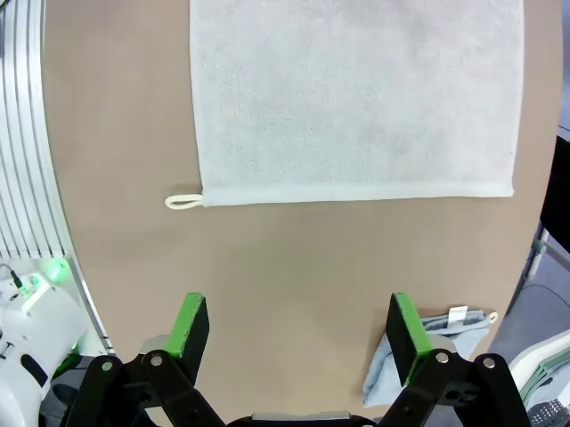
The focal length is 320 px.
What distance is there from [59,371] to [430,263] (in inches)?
26.22

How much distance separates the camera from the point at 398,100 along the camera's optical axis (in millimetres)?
279

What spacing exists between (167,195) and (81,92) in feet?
0.45

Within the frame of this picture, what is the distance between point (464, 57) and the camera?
10.32 inches

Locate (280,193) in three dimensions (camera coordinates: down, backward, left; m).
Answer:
(-0.026, -0.309, 0.005)

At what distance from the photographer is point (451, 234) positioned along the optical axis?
346 millimetres

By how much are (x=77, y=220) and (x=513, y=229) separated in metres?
0.53

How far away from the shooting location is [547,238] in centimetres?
145.6

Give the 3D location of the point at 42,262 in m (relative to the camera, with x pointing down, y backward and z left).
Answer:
(0.076, -0.458, 0.435)

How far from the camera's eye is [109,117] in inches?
10.34

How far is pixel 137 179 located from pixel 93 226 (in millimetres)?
79

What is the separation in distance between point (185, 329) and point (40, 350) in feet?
1.54

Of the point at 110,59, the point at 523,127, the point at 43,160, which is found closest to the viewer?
the point at 110,59

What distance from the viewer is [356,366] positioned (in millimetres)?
423

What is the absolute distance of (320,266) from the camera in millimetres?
346

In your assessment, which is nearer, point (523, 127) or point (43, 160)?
point (523, 127)

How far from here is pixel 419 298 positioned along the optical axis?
1.251 feet

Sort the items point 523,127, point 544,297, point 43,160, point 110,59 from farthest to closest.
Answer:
1. point 544,297
2. point 43,160
3. point 523,127
4. point 110,59

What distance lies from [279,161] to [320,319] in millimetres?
199

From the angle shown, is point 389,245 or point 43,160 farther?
point 43,160

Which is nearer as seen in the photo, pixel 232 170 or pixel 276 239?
pixel 232 170

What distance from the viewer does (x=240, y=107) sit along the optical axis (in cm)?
27.2

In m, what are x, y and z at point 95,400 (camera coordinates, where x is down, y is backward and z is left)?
(0.052, -0.072, 0.055)
